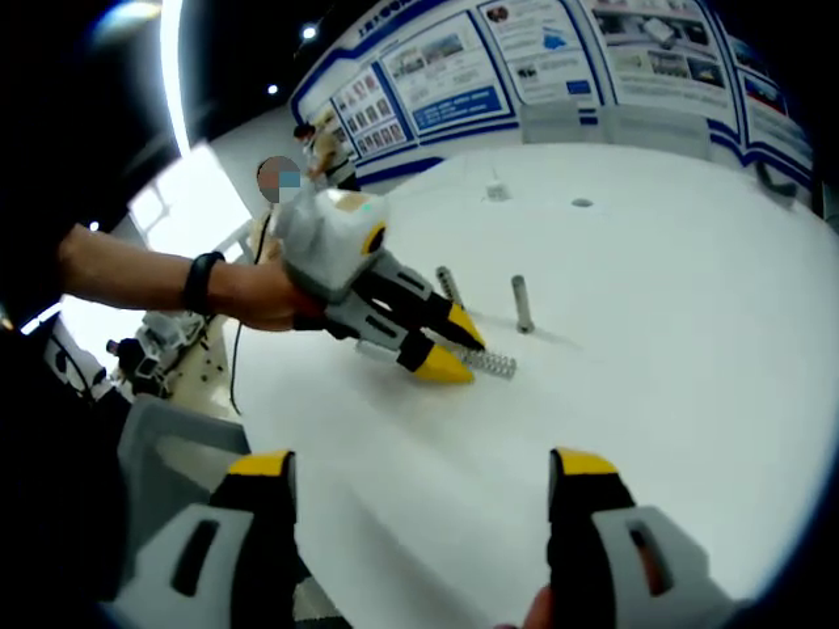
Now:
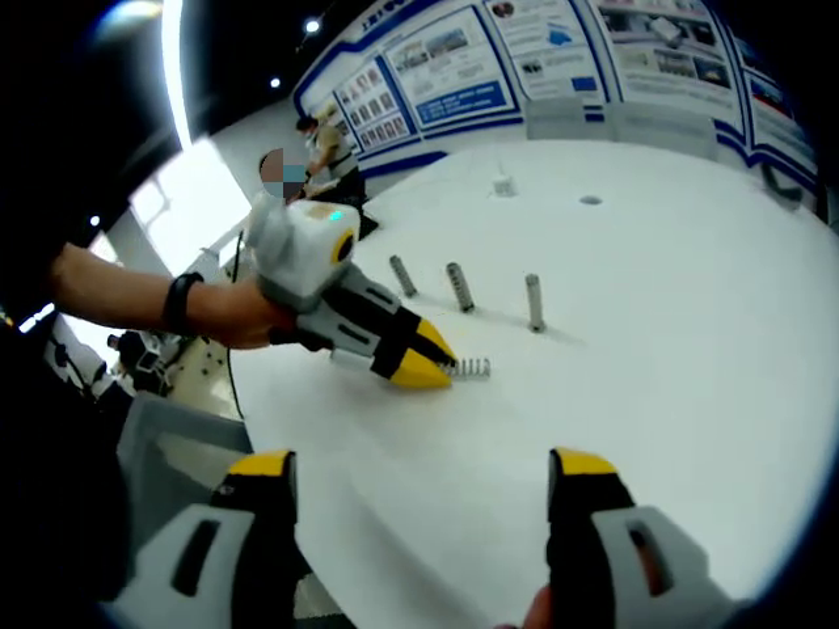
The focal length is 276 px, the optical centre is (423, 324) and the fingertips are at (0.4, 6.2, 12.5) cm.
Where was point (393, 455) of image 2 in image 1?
[399, 455]
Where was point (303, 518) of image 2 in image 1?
[302, 518]
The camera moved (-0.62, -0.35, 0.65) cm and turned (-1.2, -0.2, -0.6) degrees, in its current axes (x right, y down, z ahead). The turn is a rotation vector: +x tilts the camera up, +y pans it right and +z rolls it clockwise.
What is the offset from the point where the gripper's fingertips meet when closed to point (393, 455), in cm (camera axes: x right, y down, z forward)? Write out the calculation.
In image 1: (399, 455)
Lens distortion: small
Corrected for the turn = (399, 455) rotated by (1.2, 0.2, 0.6) degrees = (399, 448)
Shift in y = 448 − 455 = -7 px, too small to triangulate
Estimated depth ≈ 20.1 cm
Right of the camera ≈ -2.4 cm
Down from the camera ≈ 10.4 cm
From the fingertips = (right, down, depth) − fingertips = (-2.4, 10.4, 20.1) − (0.4, 6.2, 12.5) = (-2.8, 4.2, 7.6) cm
Between the fingers? no
